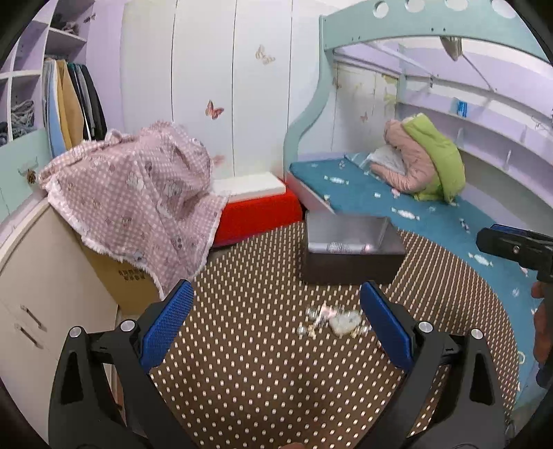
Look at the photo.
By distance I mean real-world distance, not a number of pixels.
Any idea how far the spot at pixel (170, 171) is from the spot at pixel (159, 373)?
About 771 millimeters.
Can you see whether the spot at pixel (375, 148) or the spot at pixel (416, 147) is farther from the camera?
The spot at pixel (375, 148), by depth.
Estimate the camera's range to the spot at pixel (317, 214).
331 millimeters from the camera.
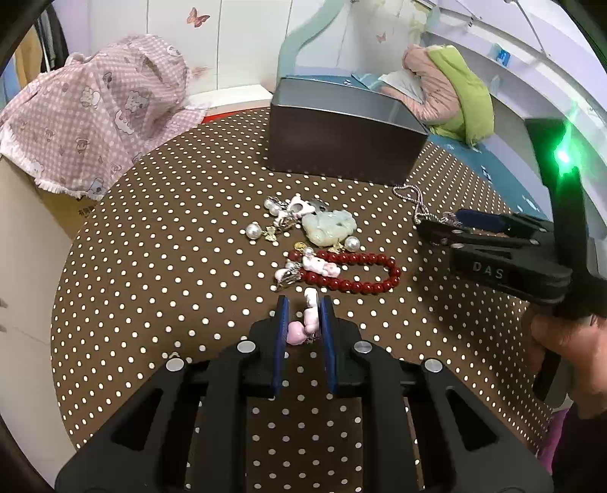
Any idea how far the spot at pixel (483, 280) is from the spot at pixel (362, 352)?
About 80 millimeters.
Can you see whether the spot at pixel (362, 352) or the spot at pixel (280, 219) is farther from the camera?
The spot at pixel (280, 219), by depth.
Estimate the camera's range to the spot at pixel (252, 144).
237 millimeters from the camera.
